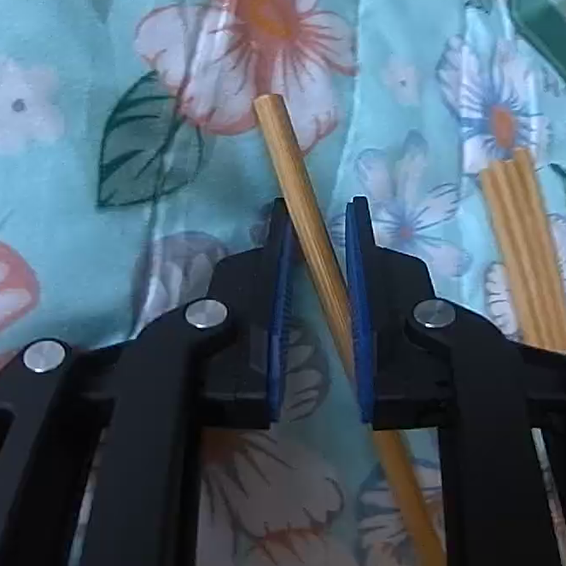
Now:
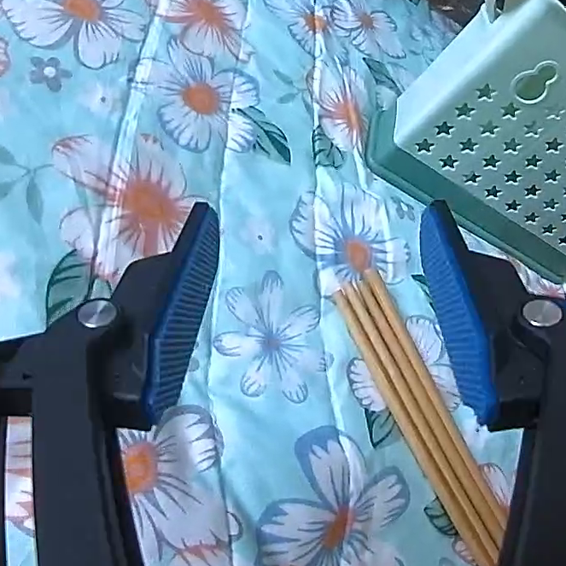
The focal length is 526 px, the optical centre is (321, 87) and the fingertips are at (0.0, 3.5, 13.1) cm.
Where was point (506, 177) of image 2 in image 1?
out of view
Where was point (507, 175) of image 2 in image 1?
out of view
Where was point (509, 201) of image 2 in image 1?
out of view
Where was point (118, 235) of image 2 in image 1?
[223, 54]
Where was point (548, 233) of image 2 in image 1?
out of view
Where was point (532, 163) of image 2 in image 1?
out of view
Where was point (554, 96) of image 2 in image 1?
out of view
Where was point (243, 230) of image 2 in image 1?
[384, 71]
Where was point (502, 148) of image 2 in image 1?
out of view
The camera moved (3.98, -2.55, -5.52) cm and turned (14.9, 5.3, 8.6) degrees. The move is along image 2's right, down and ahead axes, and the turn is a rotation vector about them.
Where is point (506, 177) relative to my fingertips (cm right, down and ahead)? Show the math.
Match in image 1: out of view, so can't triangulate
Depth ~ 29.6 cm
Right of the camera ~ 11.0 cm
Down from the camera ~ 5.3 cm
Offset = (right, down, depth) - fingertips = (11.0, 5.3, 29.6) - (0.0, 3.5, 13.1) = (11.0, 1.8, 16.5) cm
Between the fingers? no
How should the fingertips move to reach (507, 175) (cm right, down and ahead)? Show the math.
Match in image 1: out of view, so can't triangulate
Depth ~ 29.4 cm
Right of the camera ~ 11.0 cm
Down from the camera ~ 5.2 cm
Offset = (right, down, depth) - fingertips = (11.0, 5.2, 29.4) - (0.0, 3.5, 13.1) = (11.0, 1.7, 16.3) cm
Between the fingers? no
